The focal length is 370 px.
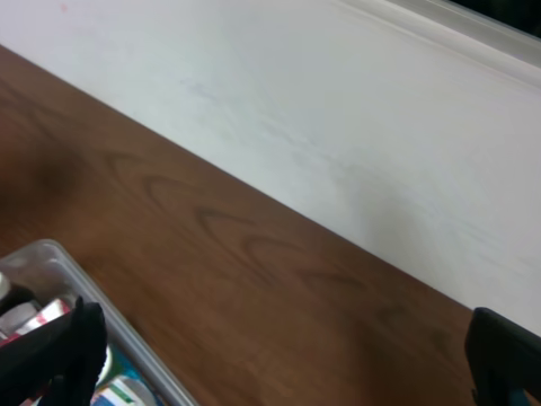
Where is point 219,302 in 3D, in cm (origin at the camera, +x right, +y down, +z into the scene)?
(-7.3, 14.4, 53.2)

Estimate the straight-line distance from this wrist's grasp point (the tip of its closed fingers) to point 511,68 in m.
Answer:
0.40

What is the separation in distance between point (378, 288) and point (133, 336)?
0.38m

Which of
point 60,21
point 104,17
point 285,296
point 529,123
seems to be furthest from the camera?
point 60,21

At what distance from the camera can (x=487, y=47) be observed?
35.7 centimetres

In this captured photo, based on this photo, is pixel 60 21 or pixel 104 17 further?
pixel 60 21

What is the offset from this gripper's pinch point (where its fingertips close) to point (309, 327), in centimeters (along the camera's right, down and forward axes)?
(5.3, 14.7, 43.5)

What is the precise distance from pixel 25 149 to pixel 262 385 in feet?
1.83

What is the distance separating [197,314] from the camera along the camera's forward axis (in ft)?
1.69

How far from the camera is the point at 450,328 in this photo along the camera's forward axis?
565mm

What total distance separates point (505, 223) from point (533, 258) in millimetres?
68

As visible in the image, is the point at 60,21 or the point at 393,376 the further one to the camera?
the point at 60,21

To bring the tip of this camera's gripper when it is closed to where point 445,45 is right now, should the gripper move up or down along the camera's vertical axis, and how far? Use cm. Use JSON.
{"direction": "up", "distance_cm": 20.0}

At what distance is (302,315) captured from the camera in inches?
21.26

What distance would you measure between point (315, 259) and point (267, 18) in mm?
366

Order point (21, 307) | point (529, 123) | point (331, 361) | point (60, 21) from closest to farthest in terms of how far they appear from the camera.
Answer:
point (529, 123) < point (21, 307) < point (331, 361) < point (60, 21)

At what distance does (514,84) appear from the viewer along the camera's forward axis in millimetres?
366

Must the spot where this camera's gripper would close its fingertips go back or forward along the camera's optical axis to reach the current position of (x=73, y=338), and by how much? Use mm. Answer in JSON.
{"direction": "back", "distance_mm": 17}

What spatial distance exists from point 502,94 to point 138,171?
0.56 meters

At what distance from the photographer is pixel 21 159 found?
0.63m

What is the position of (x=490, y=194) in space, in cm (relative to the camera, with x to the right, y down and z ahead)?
(28.0, -1.1, 45.0)

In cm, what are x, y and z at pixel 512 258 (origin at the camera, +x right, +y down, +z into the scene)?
(33.8, 7.8, 49.4)

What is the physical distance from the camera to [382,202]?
54.6 centimetres

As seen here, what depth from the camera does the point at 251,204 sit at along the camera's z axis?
655mm

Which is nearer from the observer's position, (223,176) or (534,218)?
(534,218)

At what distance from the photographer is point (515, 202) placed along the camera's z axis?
44.0 cm

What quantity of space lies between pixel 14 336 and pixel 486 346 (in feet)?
1.63
